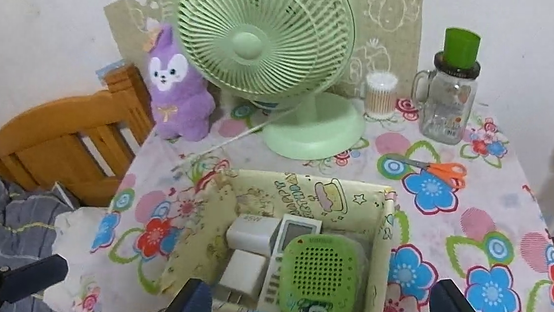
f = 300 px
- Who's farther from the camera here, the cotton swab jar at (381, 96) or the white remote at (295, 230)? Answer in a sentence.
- Between the cotton swab jar at (381, 96) and the white remote at (295, 230), the one lying at greater depth is the cotton swab jar.
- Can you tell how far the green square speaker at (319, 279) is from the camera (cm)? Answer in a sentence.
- The range from the camera to the green square speaker at (319, 279) is 28.3 cm.
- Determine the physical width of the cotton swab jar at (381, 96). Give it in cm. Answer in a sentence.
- The cotton swab jar at (381, 96) has a width of 5.4 cm.
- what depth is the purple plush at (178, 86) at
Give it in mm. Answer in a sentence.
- The distance from the camera to the purple plush at (178, 86) is 450 mm.
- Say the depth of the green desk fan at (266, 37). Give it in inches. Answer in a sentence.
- In camera coordinates, the green desk fan at (266, 37) has a depth of 10.7 in.
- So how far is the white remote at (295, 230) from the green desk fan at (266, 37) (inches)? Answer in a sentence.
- Between the white remote at (295, 230) and the green desk fan at (266, 37), the distance is 8.2 in.
